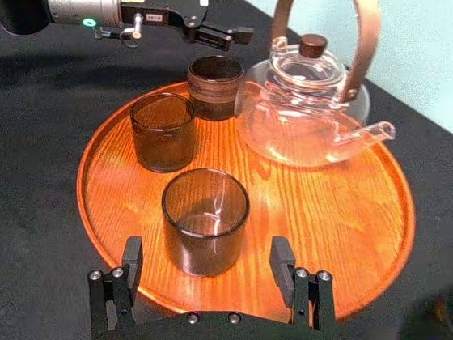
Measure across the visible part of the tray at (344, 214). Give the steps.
True size ≈ 29.5 cm
Edges: (77, 192), (409, 251)
Size in the image = sqrt((409 - 77)^2 + (251 - 192)^2) = 337 px
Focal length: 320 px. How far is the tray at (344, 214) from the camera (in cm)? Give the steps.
Distance from the camera = focal length * true size / size in the image = 320 * 29.5 / 337 = 28.0 cm
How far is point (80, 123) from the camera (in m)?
0.412
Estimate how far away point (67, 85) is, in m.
0.483
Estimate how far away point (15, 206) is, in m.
0.311
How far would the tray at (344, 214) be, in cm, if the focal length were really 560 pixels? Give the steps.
Distance from the camera = focal length * true size / size in the image = 560 * 29.5 / 337 = 49.0 cm
